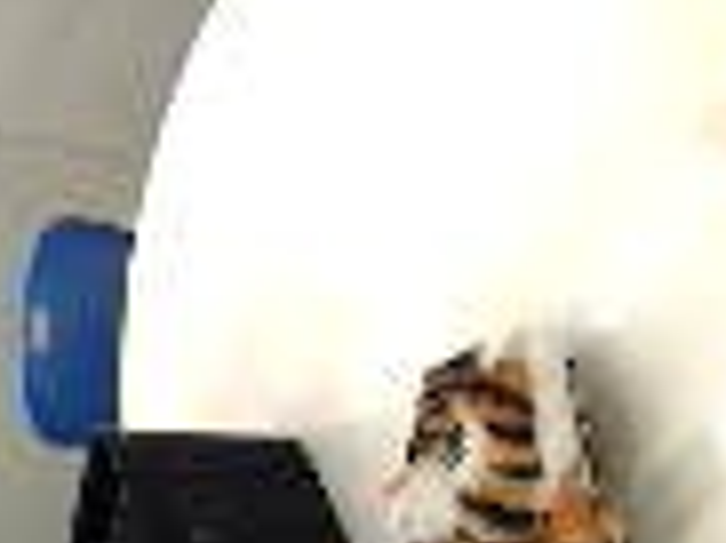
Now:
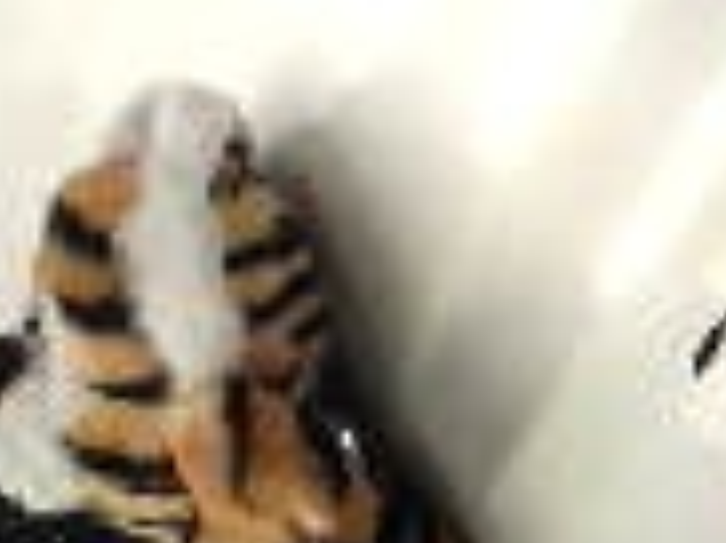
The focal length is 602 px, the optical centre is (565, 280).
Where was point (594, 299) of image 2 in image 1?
out of view
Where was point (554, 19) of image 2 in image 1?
out of view
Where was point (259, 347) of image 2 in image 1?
[581, 462]
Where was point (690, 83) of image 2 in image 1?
out of view
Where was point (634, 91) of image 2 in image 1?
out of view
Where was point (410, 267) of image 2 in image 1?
[639, 436]
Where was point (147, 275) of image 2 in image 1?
[543, 420]
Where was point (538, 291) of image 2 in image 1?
[710, 453]
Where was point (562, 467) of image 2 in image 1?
out of view
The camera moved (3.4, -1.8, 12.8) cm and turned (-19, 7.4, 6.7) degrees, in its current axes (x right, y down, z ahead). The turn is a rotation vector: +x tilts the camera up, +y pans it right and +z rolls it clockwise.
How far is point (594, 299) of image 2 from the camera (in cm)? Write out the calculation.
Match in image 1: out of view, so can't triangulate
Estimated depth ~ 10.8 cm
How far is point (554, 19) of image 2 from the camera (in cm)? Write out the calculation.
Match in image 1: out of view, so can't triangulate
Estimated depth ~ 9.8 cm
